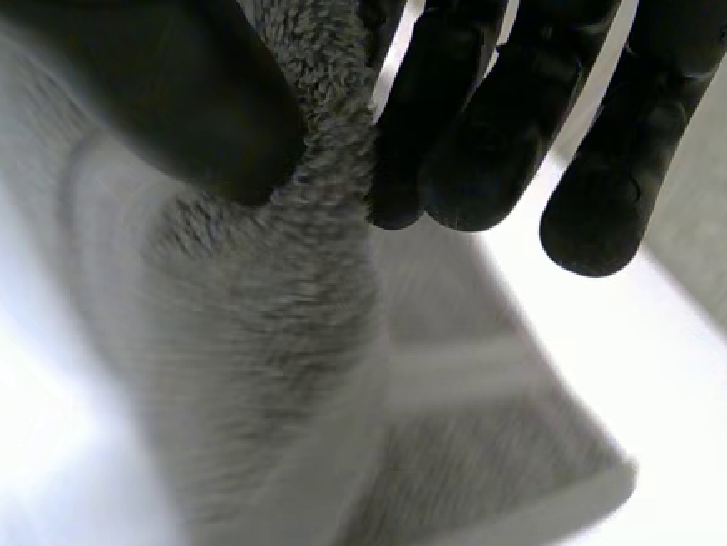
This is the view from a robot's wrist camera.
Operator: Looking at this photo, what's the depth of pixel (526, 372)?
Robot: Maybe 35.1cm.
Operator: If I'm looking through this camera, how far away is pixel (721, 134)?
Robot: It's 53.8cm away.
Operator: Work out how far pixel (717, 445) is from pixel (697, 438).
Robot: Approximately 1.9cm.
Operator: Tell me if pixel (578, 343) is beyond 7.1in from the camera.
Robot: Yep.
